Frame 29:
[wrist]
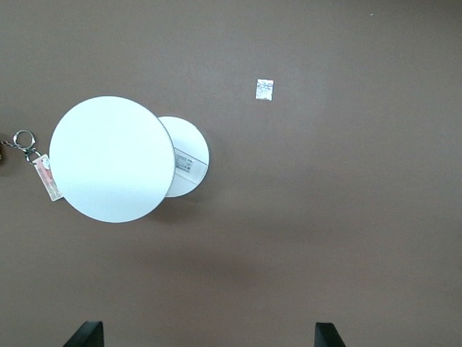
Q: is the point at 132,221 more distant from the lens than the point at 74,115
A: Yes.
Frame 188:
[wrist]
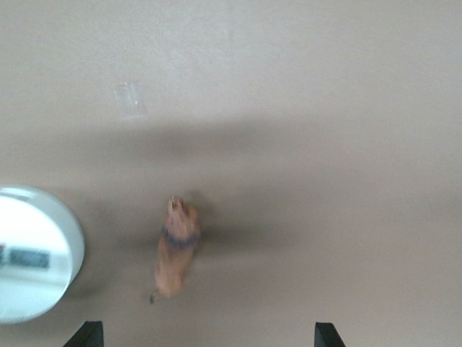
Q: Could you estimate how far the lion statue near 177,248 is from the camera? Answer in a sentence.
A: It's 281 millimetres away.
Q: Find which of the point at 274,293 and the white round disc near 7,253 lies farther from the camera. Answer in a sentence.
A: The point at 274,293 is deeper.
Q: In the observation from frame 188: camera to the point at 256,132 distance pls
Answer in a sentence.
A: The point at 256,132 sits about 333 millimetres away.
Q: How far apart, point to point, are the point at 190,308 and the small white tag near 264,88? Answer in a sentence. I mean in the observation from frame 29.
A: It comes to 373 millimetres.
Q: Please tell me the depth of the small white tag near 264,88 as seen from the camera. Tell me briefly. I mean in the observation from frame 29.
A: Roughly 550 millimetres.
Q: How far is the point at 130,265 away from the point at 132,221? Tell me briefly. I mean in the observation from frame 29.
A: 74 millimetres
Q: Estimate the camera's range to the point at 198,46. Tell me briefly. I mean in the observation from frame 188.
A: Approximately 311 millimetres.
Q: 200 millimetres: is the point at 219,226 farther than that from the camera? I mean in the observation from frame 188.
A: Yes.
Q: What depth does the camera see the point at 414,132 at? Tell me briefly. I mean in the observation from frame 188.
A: Somewhere near 347 millimetres.
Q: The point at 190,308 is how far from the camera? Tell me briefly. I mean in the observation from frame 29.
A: About 583 millimetres.
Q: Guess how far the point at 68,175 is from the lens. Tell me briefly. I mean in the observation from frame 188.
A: 326 millimetres from the camera.
